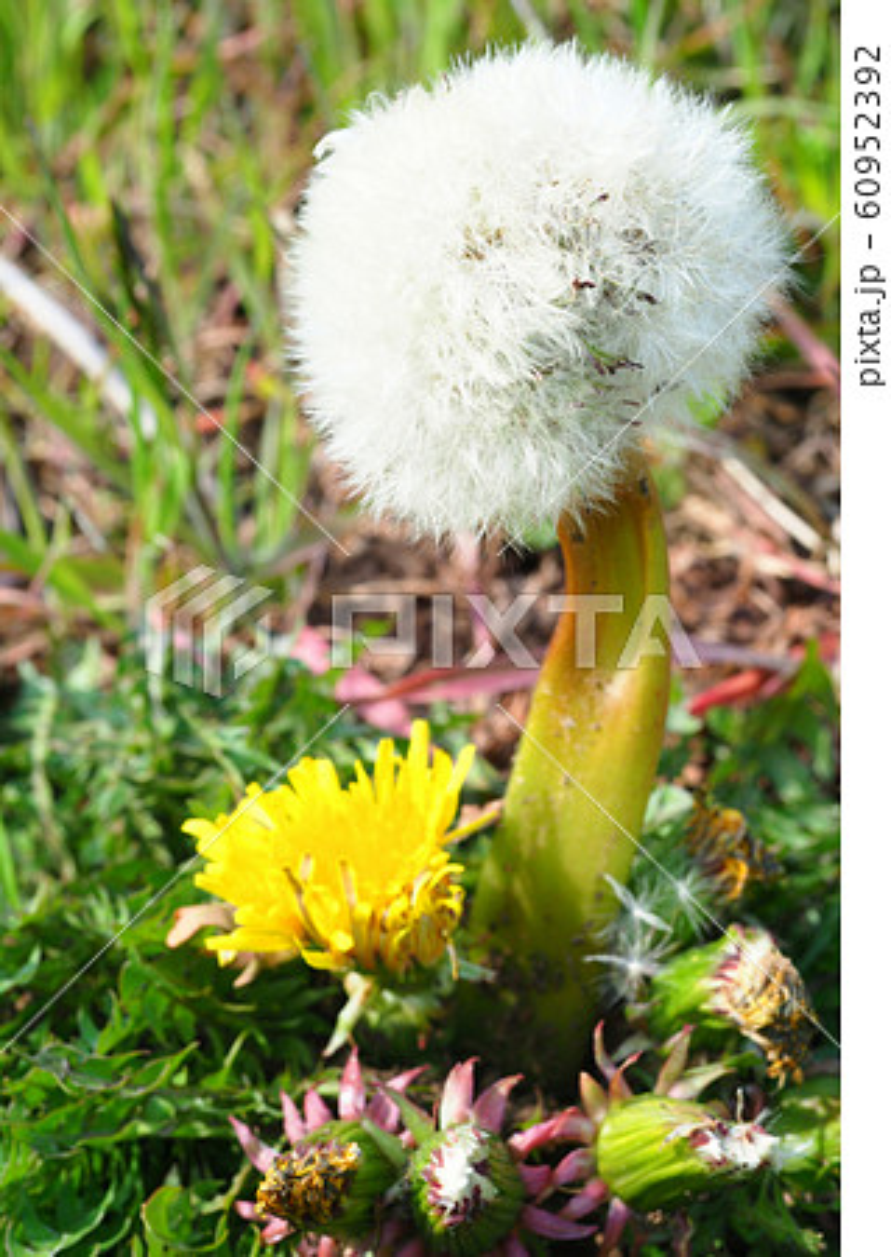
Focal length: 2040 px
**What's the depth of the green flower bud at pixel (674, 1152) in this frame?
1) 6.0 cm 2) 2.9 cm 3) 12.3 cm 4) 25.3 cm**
4)

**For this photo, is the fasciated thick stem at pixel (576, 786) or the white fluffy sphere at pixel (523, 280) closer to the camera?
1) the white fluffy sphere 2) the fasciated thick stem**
1)

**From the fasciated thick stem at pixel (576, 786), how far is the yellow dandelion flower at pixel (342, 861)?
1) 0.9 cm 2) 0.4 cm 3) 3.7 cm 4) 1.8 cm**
3)

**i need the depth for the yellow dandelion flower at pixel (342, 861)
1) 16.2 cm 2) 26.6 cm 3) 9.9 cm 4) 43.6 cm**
2)

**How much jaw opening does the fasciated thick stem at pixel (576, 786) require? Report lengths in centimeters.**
1.8 cm.

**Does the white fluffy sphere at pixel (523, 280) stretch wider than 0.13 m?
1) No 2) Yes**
1)

